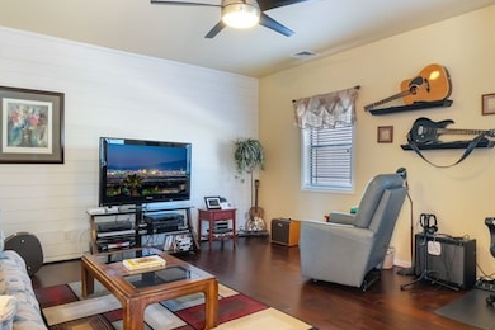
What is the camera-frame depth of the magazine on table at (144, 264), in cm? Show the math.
Opposite edges: (123, 266), (165, 260)
Physical span across the line of sight ≈ 32.2 cm
Span in the image = sqrt((165 - 123)^2 + (266 - 260)^2) = 42 px
Focal length ≈ 360 px
Depth = focal length * physical span / span in the image = 360 * 32.2 / 42 = 276.0 cm
